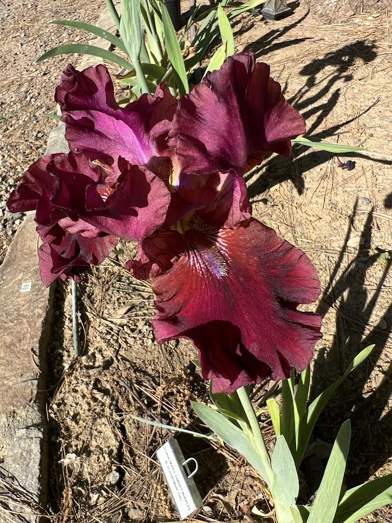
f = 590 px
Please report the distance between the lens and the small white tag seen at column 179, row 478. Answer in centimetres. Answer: 43.4
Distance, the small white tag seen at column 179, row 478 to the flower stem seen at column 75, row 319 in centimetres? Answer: 18.0
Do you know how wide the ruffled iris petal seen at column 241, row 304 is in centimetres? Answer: 7.5
